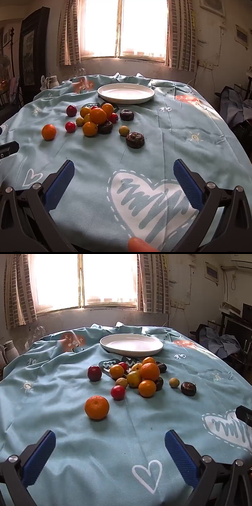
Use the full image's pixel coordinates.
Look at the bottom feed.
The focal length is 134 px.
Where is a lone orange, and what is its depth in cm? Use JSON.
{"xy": [97, 407], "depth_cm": 23.1}
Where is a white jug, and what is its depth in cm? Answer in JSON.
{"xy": [9, 350], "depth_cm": 80.7}
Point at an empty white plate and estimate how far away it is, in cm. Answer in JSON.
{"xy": [131, 344], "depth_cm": 55.5}
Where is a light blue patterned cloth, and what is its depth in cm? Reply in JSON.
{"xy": [71, 450], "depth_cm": 19.0}
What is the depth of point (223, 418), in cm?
21.6
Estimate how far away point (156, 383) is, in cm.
30.0
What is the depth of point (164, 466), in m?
0.152
